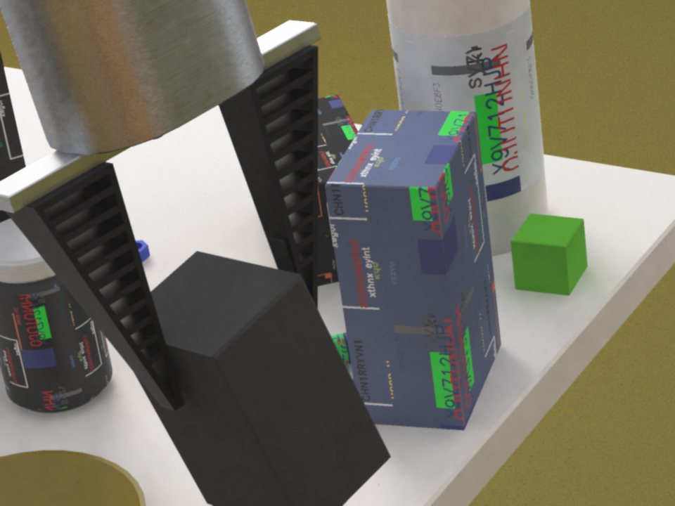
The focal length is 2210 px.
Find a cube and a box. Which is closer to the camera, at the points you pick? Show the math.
Cube: at (549, 254), depth ≈ 134.1 cm
Box: at (415, 266), depth ≈ 119.3 cm
Compare the depths: 119.3 < 134.1
Closer to the camera: box
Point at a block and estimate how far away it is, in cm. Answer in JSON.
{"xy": [261, 388], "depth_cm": 70.5}
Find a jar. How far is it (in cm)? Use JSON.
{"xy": [45, 334], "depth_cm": 127.7}
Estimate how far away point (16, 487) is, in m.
1.23
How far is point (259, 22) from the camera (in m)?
3.40
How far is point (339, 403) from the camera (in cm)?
72.9
